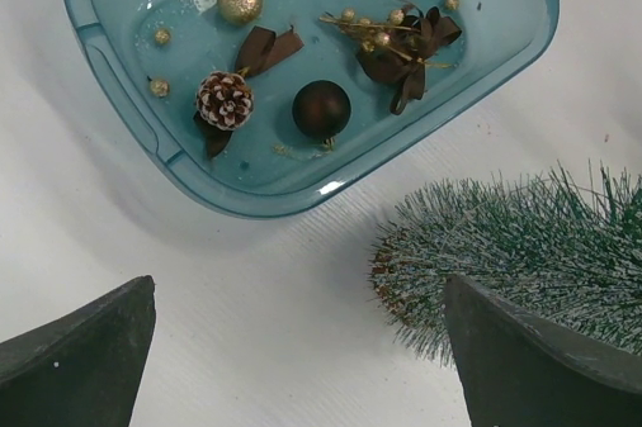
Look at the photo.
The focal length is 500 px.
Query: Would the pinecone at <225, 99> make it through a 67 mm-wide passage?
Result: Yes
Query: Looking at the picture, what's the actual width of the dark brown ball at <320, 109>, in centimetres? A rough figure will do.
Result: 5 cm
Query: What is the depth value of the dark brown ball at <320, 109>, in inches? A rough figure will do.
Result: 15 in
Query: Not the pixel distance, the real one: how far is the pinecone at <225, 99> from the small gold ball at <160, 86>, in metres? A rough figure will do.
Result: 0.06 m
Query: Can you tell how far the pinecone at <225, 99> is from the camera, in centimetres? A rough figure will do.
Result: 38 cm
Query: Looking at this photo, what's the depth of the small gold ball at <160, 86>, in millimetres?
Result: 393 mm
